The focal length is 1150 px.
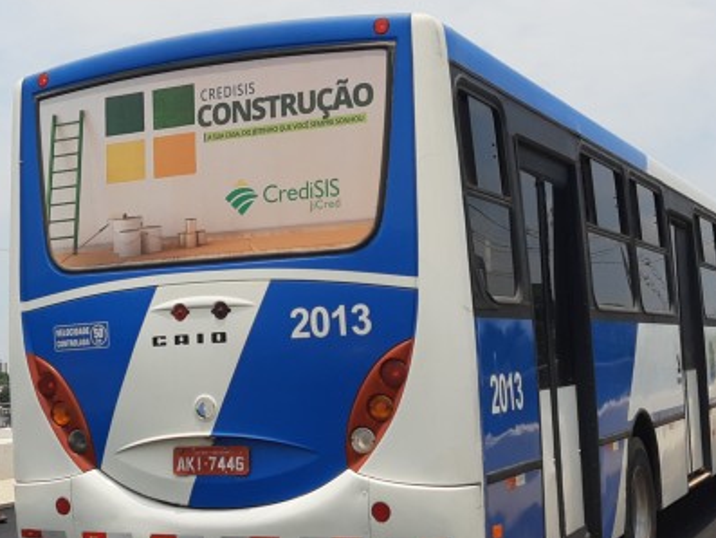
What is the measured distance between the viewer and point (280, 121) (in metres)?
5.82

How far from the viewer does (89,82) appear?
6360 millimetres

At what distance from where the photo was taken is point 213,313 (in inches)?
225

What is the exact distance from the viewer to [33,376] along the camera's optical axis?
20.4 ft

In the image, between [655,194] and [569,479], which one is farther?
[655,194]

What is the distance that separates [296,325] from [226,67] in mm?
1429

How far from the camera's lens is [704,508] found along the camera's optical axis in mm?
12318

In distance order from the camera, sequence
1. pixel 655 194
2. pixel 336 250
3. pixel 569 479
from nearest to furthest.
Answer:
pixel 336 250 < pixel 569 479 < pixel 655 194

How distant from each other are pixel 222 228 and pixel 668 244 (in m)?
5.28

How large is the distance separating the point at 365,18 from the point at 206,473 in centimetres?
236

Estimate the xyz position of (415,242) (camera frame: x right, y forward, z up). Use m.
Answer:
(0.27, 5.37, 0.12)

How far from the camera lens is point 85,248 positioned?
20.4 feet

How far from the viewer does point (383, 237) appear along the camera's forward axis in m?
5.43

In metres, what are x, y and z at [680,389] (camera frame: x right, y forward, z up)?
(2.81, 9.89, -1.04)

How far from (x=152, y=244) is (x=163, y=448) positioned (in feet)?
3.48

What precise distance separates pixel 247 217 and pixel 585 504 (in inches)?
113

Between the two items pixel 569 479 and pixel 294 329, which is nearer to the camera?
pixel 294 329

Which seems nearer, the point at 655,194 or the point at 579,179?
the point at 579,179

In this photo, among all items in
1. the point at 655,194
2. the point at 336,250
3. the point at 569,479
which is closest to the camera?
the point at 336,250

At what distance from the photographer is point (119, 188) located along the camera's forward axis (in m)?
6.19

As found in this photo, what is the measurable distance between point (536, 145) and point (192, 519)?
9.63 ft

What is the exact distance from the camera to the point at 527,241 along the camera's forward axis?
6.49 m

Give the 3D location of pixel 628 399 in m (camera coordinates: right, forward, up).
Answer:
(1.91, 8.04, -0.92)
